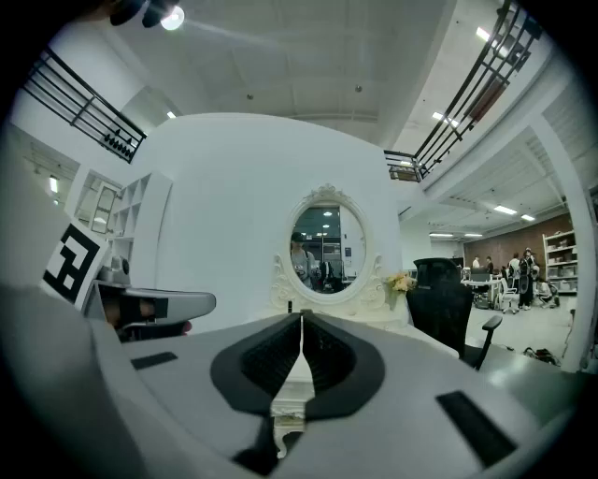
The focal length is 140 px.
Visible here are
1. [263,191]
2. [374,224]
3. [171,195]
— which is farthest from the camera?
[171,195]

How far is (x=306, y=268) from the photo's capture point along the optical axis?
814 millimetres

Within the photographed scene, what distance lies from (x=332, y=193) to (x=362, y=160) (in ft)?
1.307

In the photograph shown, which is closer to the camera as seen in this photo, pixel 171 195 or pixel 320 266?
pixel 320 266

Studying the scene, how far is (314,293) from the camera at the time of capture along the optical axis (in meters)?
0.743

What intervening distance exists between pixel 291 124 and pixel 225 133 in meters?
0.665

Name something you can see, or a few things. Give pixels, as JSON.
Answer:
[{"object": "oval mirror", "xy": [325, 246]}]

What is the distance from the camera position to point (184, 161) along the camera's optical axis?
1.107m

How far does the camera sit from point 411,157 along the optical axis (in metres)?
2.491

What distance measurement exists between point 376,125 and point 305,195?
5.013 meters

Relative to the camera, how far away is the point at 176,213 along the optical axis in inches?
39.55

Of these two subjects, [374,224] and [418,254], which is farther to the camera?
[418,254]

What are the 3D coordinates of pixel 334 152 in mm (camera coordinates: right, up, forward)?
(250, 656, 916)

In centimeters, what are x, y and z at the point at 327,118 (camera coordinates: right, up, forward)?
(83.1, 372.0, 341.2)

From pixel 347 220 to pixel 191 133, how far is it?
6.600ft

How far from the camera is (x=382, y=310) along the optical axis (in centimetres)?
67.0

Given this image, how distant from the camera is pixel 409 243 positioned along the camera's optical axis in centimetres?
339.9

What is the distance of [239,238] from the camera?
0.869 metres
